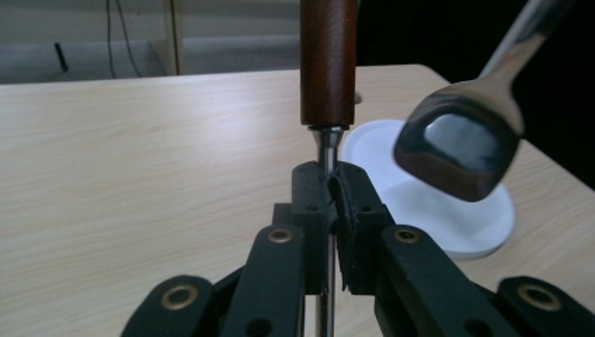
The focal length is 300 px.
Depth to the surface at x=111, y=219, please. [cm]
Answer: About 25.8 cm from the camera.
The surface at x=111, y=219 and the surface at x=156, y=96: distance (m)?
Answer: Roughly 0.187 m.
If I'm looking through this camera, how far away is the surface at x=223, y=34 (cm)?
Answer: That's 142.1 cm.
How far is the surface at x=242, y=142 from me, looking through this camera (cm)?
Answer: 35.4 cm, roughly.
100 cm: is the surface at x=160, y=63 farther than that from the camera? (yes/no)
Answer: yes
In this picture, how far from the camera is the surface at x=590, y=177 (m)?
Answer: The depth is 0.731 m.
